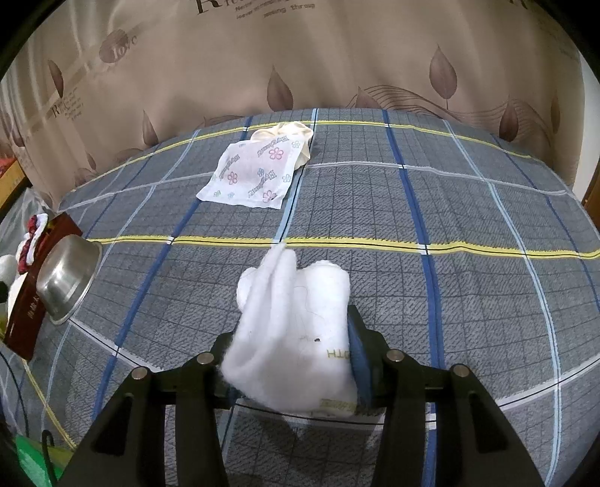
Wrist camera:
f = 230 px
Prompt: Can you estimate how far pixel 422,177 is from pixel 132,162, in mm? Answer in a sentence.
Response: I get 521 millimetres.

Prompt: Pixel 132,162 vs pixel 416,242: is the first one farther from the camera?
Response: yes

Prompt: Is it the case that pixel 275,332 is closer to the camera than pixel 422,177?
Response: yes

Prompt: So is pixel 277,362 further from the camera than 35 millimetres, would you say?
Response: yes

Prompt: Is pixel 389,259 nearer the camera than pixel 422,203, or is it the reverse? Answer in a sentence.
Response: Pixel 389,259 is nearer the lens.

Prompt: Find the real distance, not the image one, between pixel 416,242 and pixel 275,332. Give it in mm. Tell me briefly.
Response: Best guess: 116 millimetres.

